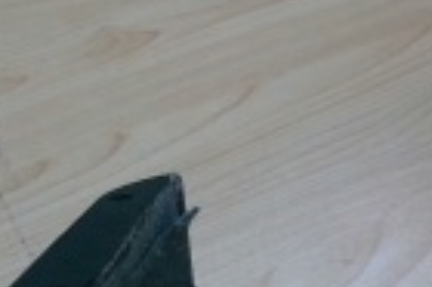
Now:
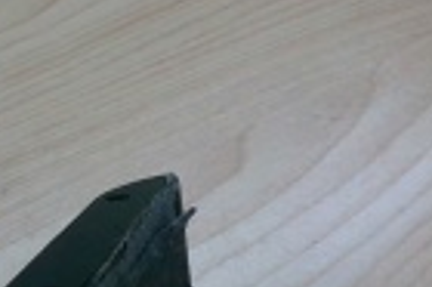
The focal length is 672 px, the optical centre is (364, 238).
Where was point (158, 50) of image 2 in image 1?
[199, 199]
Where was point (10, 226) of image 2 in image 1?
out of view
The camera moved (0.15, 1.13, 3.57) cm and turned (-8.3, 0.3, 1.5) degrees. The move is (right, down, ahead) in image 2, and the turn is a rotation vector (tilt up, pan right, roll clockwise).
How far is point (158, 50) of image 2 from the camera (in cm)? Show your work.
In image 1: (199, 199)
Lens distortion: small
With the camera's turn undone = (199, 199) rotated by (8.3, -0.3, -1.5) degrees = (190, 104)
Disparity in y = 104 - 50 = 54 px
Pixels from centre = 104 - 238 = -134 px
Depth = (focal length × move down - pixels from centre × move ahead) / disparity = (672 × 1.13 - (-134) × 3.57) / 54 = (759.36 - (-478.38)) / 54 = 1237.74 / 54 = 22.9 cm
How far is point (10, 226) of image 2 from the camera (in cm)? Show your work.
In image 1: out of view, so can't triangulate
Estimated depth ≈ 18.9 cm
